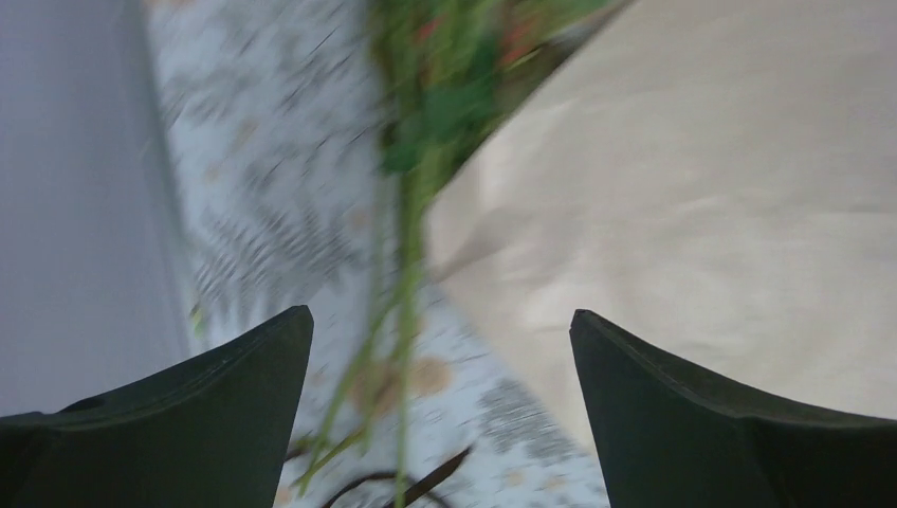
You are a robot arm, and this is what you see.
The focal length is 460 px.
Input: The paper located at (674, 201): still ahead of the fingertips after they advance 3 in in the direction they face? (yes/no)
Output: yes
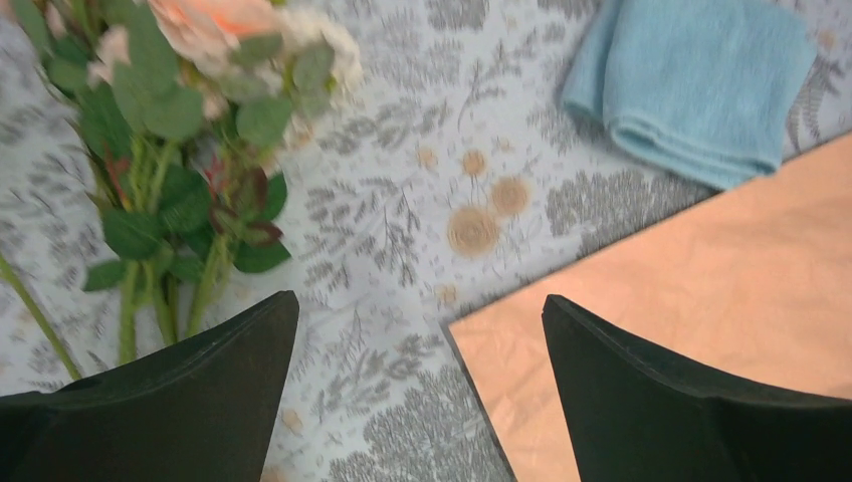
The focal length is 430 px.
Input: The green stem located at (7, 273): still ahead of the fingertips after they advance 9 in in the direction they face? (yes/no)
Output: no
